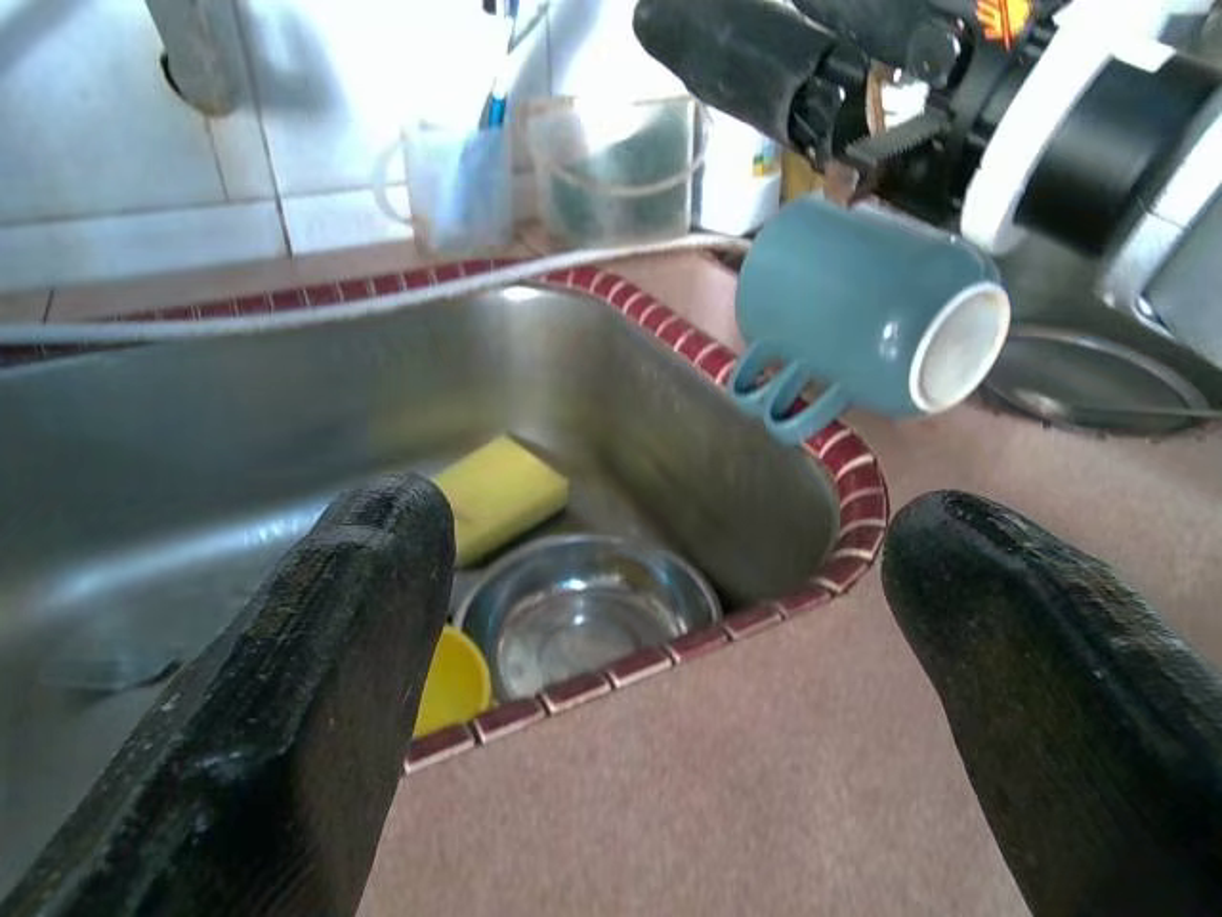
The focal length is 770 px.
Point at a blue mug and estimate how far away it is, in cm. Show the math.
Location: (841, 304)
Opposite edges: (736, 302), (992, 365)
Span in pixels = √((992 - 736)² + (365 - 302)²) = 264 px
Actual span ≈ 11.2 cm
Depth = focal length · actual span / span in pixels = 770 · 11.2 / 264 = 32.7 cm
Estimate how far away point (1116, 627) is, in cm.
6.8
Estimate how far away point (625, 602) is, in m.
0.446
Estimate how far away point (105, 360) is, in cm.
40.4
